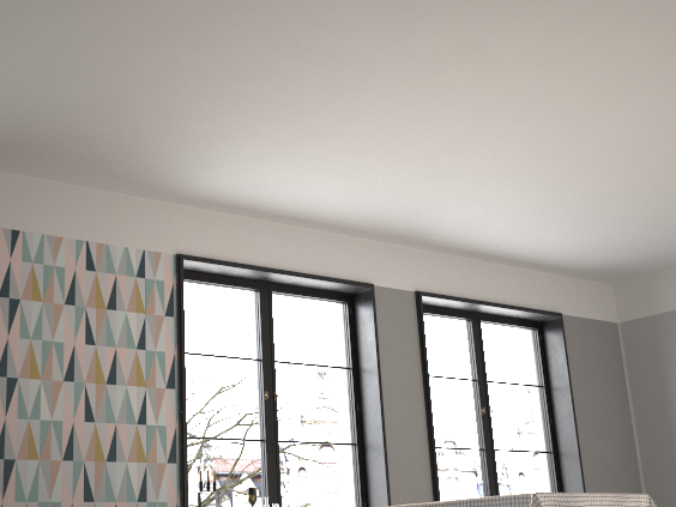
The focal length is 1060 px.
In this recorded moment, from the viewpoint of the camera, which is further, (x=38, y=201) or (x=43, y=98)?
(x=38, y=201)

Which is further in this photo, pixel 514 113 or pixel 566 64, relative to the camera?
pixel 514 113

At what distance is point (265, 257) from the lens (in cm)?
786

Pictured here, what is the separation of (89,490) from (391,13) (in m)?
3.47

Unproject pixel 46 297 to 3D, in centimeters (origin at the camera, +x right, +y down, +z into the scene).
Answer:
(-185, 28, 661)

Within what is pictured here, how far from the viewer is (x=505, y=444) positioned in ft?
181

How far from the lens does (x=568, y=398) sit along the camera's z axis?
9.71 m

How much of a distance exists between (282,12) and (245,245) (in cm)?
305

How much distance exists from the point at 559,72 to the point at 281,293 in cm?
311

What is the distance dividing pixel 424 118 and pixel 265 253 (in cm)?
207

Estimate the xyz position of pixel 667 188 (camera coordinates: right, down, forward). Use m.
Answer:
(2.35, -0.47, 7.84)

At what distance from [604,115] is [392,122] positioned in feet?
4.14

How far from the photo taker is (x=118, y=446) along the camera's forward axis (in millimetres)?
6687

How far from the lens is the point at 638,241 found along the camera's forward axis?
9146 mm

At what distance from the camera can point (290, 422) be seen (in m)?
46.7

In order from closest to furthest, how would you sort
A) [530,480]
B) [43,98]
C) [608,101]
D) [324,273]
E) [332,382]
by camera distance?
[43,98]
[608,101]
[324,273]
[332,382]
[530,480]

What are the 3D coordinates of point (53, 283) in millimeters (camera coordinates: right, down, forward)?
(-1820, 193, 6667)

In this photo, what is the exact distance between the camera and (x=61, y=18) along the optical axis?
483 cm

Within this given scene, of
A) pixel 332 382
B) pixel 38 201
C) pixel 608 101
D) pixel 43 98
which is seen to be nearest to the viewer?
pixel 43 98

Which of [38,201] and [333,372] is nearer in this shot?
[38,201]

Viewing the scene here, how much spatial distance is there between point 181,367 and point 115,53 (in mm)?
2604

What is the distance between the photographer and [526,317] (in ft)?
32.2

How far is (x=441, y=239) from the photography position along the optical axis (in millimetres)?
8709
